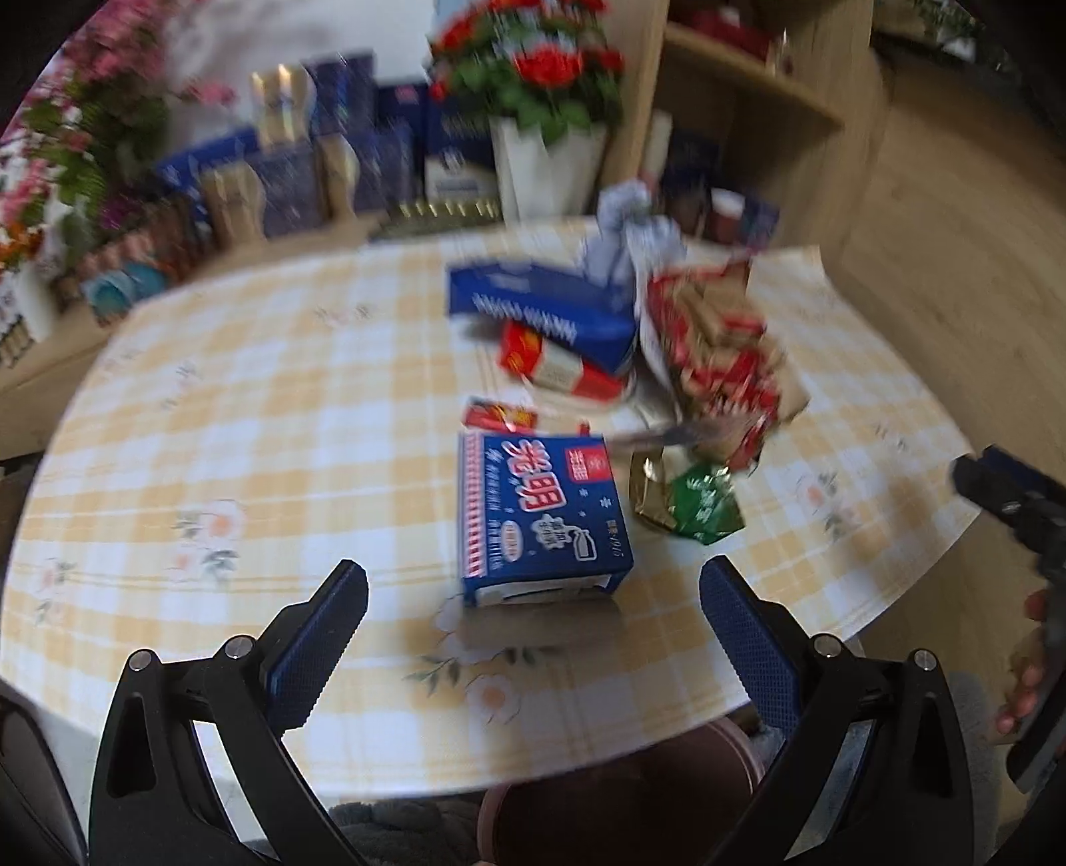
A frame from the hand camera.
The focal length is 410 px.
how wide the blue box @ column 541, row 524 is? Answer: 79 mm
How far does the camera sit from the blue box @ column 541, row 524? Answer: 190 mm
